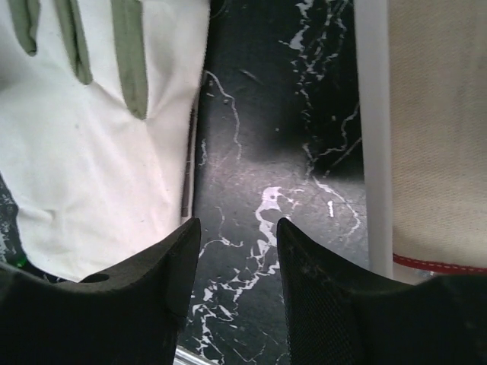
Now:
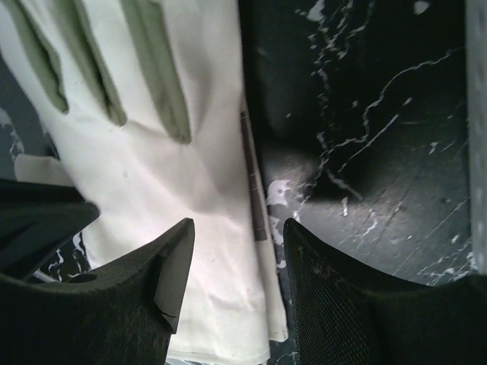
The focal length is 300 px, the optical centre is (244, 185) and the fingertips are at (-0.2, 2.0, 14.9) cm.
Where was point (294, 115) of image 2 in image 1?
[282, 128]
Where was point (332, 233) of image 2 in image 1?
[320, 233]
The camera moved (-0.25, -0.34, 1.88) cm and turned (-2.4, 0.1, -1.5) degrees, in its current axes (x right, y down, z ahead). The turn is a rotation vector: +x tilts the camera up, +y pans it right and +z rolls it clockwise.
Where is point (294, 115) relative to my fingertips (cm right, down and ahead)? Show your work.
Same point in image 1: (282, 128)
Lens distortion: small
With the camera's turn undone = (282, 128) rotated by (2.4, -0.1, 1.5) degrees = (283, 116)
Disparity in x = 283 - 294 = -11 px
Pixels from centre = 283 - 244 = 39 px
Depth = (focal length * move right - pixels from centre * move ahead) / disparity = (300 * (-0.25) - 39 * 1.88) / (-11) = (-75 - 73.32) / (-11) = -148.32 / (-11) = 13.5 cm
Right of the camera = (x - centre x) * depth / focal length = (294 - 244) * 13.5 / 300 = 2.2 cm
Down from the camera = (y - centre y) * depth / focal length = (115 - 185) * 13.5 / 300 = -3.1 cm
From the fingertips = (right, down, depth) - fingertips = (2.2, -3.1, 13.5) - (-0.2, 2.0, 14.9) = (2.4, -5.1, -1.4) cm
Between the fingers? no
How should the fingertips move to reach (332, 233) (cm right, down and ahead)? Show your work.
Same point in image 1: (320, 233)
Lens distortion: small
With the camera's turn undone = (320, 233) rotated by (2.4, -0.1, 1.5) degrees = (318, 222)
Disparity in x = 318 - 332 = -14 px
Pixels from centre = 318 - 244 = 74 px
Depth = (focal length * move right - pixels from centre * move ahead) / disparity = (300 * (-0.25) - 74 * 1.88) / (-14) = (-75 - 139.12) / (-14) = -214.12 / (-14) = 15.3 cm
Right of the camera = (x - centre x) * depth / focal length = (332 - 244) * 15.3 / 300 = 4.5 cm
Down from the camera = (y - centre y) * depth / focal length = (233 - 185) * 15.3 / 300 = 2.4 cm
From the fingertips = (right, down, depth) - fingertips = (4.5, 2.4, 15.3) - (-0.2, 2.0, 14.9) = (4.7, 0.4, 0.4) cm
Between the fingers? maybe
